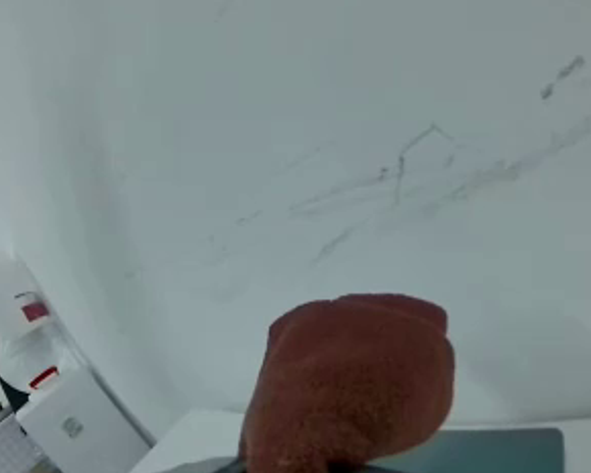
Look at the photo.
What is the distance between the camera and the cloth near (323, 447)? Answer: Around 8.3 centimetres.
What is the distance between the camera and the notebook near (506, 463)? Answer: Around 12.2 centimetres.
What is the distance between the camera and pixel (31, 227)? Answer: Around 60.4 centimetres.
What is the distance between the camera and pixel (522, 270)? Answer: Around 14.3 centimetres.
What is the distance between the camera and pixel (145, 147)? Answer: Around 26.9 centimetres.
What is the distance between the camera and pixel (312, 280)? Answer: Around 22.0 centimetres.
